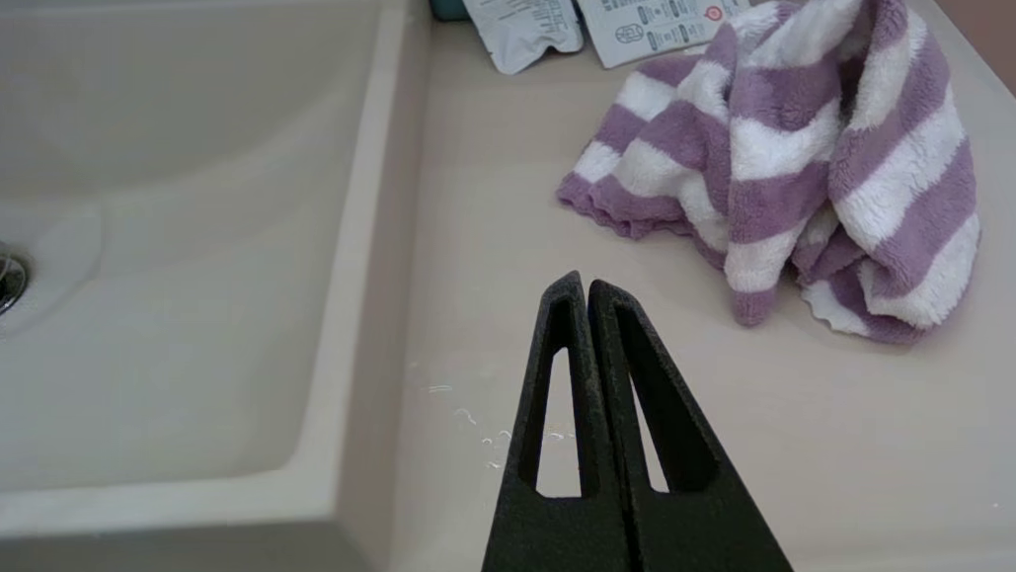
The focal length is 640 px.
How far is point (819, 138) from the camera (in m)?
0.26
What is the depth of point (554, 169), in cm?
36.7
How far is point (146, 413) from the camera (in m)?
0.33
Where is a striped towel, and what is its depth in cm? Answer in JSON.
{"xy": [777, 148], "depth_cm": 26.4}
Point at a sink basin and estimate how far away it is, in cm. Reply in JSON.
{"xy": [168, 138], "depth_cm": 42.4}
